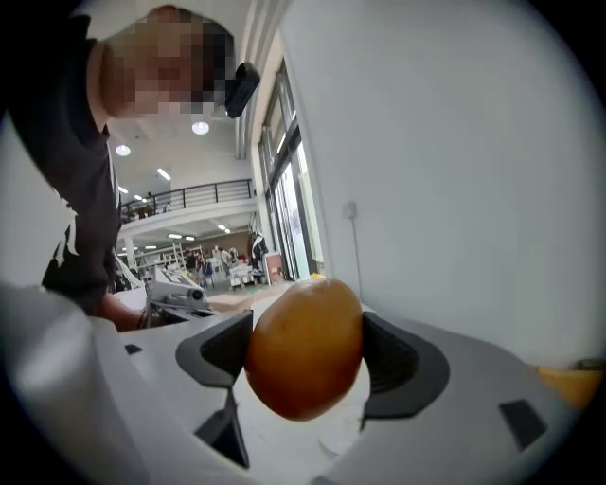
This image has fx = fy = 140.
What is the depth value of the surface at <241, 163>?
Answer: 504.1cm
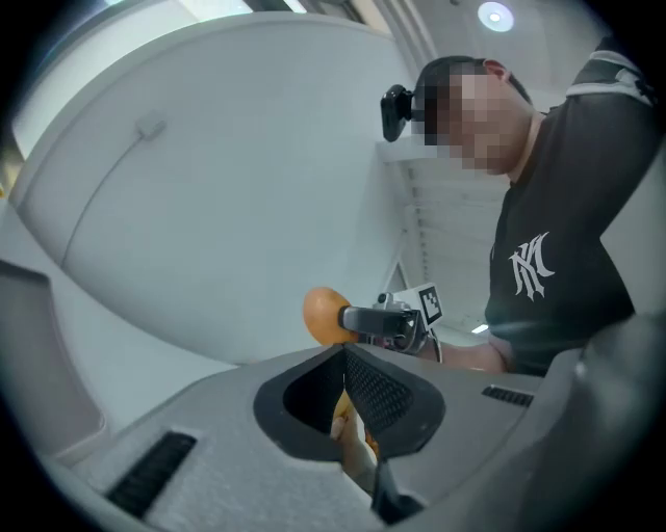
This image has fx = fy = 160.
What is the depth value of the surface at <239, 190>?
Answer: 52.3cm
